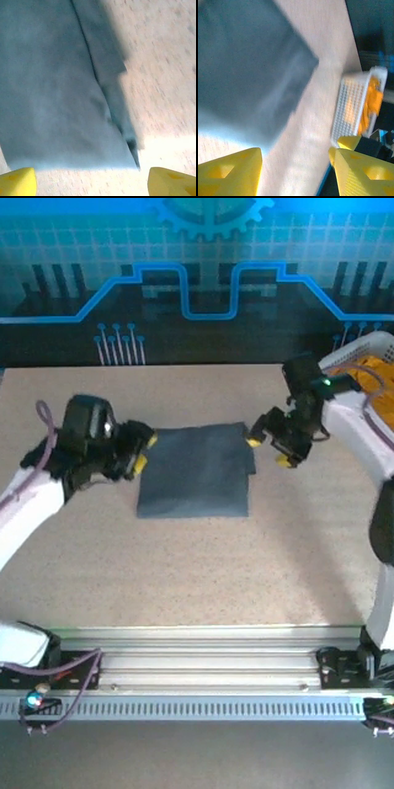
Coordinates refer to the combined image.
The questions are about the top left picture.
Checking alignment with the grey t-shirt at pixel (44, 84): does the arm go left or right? Left.
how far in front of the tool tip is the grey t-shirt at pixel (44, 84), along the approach 0.139m.
